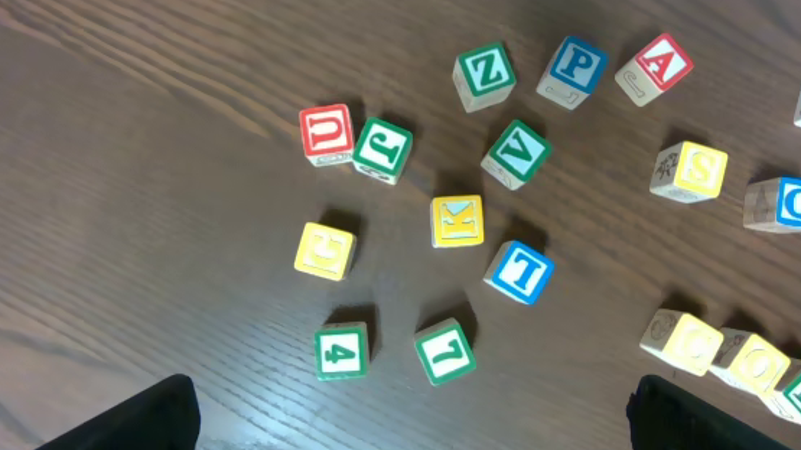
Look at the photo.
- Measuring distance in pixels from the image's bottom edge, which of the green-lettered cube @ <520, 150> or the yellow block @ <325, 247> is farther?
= the green-lettered cube
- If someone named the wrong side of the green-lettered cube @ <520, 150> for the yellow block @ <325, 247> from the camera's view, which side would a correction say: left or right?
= left
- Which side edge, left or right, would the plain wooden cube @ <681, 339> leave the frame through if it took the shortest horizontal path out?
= right
